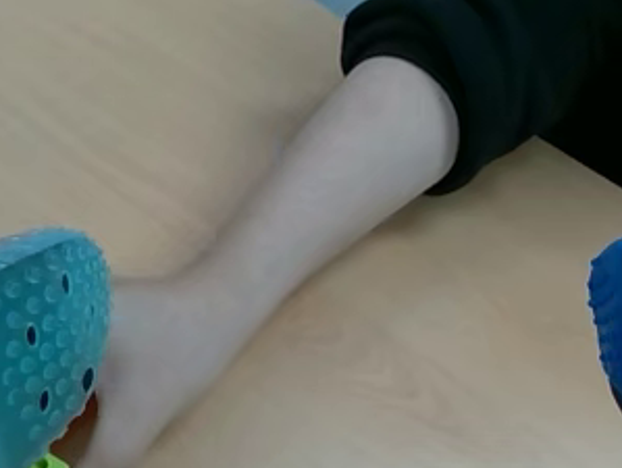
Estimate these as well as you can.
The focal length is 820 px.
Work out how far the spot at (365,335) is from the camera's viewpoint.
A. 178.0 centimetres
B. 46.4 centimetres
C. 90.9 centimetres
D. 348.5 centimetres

B. 46.4 centimetres

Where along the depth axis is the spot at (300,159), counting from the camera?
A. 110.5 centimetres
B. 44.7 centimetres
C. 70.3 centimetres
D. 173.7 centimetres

B. 44.7 centimetres

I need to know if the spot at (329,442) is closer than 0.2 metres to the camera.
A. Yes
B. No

B. No

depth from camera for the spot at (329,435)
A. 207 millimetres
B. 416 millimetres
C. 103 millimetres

B. 416 millimetres

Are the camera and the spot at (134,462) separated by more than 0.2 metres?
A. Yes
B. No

A. Yes

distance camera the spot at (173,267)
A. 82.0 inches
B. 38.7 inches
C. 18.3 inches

C. 18.3 inches

